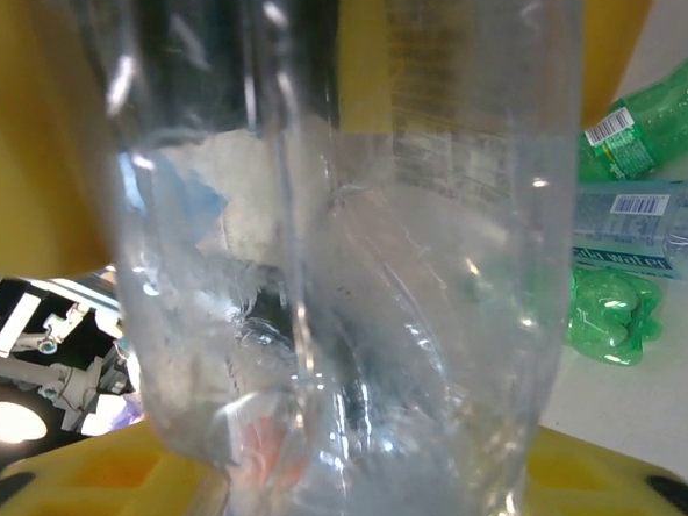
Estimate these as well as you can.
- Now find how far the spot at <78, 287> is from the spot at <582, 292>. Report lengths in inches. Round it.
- 28 inches
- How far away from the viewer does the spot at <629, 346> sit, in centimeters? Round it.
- 29 centimeters
